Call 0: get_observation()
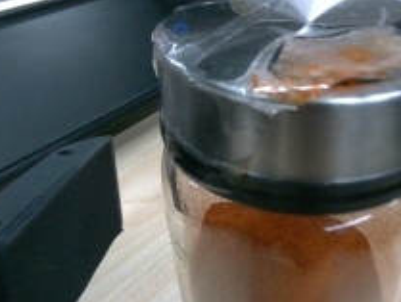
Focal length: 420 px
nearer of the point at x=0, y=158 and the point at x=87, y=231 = The point at x=87, y=231.
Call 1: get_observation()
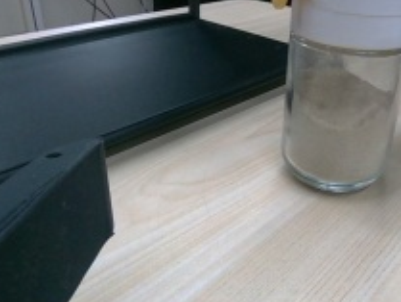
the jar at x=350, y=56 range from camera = 0.190 metres.
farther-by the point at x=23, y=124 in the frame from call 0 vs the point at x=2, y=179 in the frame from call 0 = 0.044 metres.
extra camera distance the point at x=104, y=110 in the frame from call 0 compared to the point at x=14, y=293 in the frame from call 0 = 0.231 metres.
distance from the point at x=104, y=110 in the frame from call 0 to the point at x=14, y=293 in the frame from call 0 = 0.239 metres.
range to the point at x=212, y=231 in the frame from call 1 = 0.210 metres.
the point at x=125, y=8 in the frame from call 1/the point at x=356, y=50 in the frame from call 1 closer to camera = The point at x=356, y=50 in the frame from call 1.
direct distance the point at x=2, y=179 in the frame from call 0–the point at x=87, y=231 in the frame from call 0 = 0.181 metres.
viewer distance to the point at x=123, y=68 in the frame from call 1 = 0.401 metres.
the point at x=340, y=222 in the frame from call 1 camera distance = 0.212 metres.
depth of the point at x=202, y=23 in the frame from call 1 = 0.530 metres.
